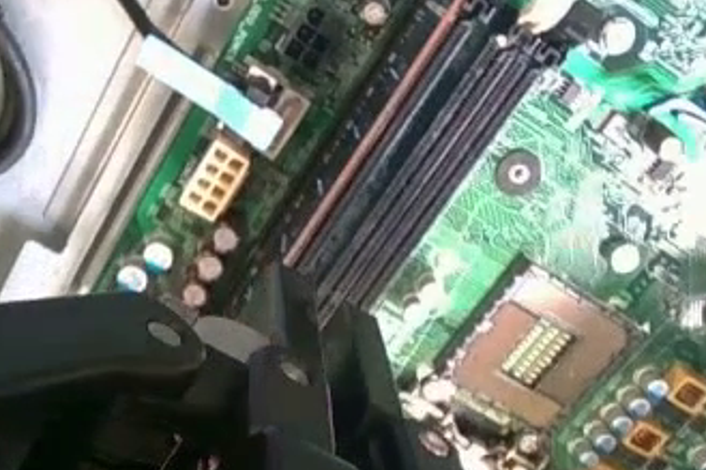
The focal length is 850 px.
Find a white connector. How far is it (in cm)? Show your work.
Pixel: (213, 174)
Edge pixels: (194, 216), (236, 149)
Apparent size = sqrt((236 - 194)**2 + (216 - 149)**2) = 79 px
Actual size ~ 2.0 cm
Distance from the camera = focal length * actual size / apparent size = 850 * 2.0 / 79 = 21.5 cm
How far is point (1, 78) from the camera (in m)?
0.221
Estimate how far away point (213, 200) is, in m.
0.209
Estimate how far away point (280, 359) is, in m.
0.123
